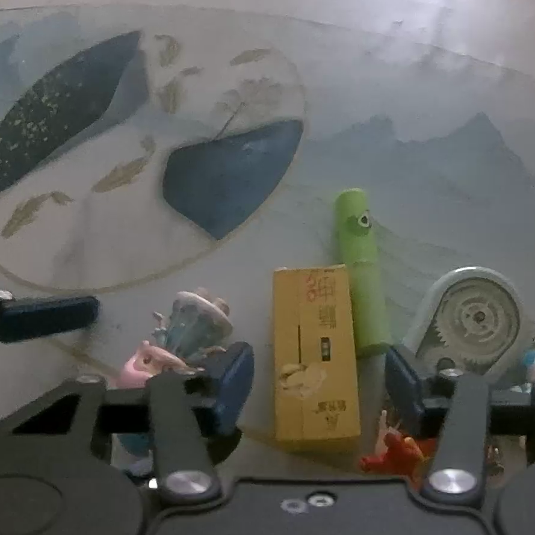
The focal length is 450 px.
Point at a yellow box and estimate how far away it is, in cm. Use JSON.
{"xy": [316, 377], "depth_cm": 15.6}
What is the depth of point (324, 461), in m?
0.17
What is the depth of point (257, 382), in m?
0.18
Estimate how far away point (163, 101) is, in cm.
27.4
